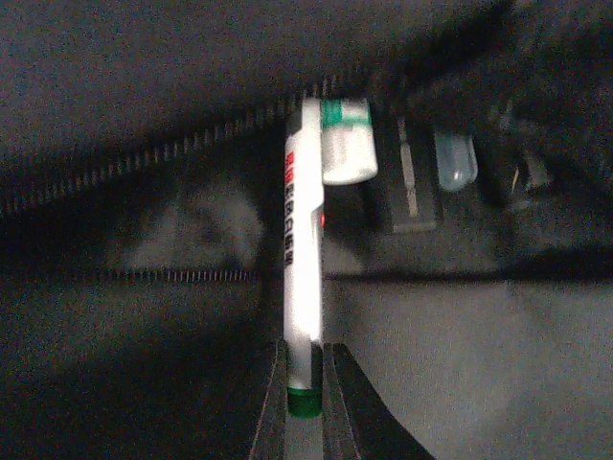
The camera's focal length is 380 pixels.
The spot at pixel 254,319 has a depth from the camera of 4.1 in.
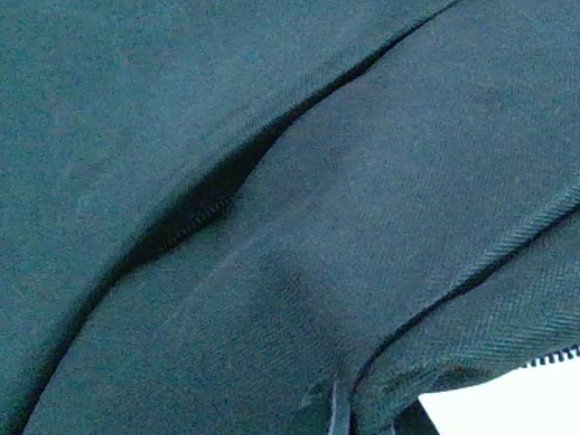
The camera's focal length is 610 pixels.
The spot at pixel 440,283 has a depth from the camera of 4.0 in.
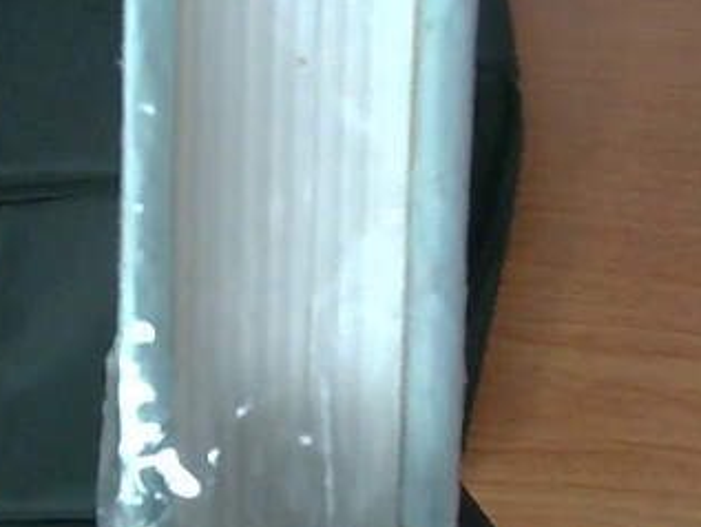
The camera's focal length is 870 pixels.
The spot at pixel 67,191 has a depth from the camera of 10.7 in.
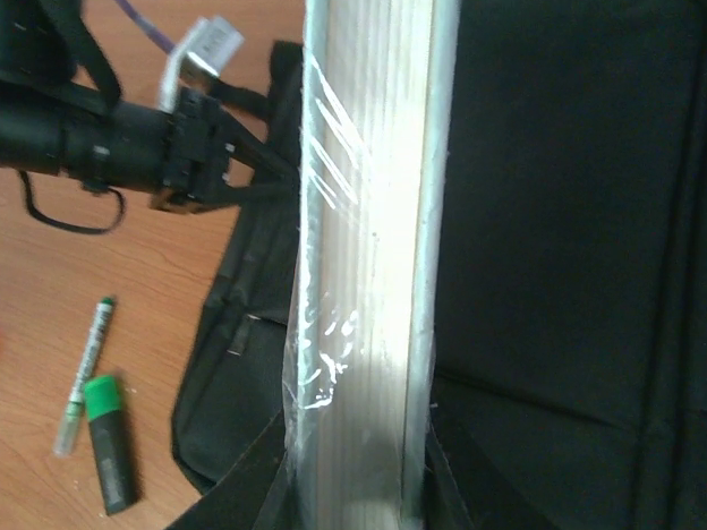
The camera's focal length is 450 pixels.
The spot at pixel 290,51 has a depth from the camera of 16.3 in.
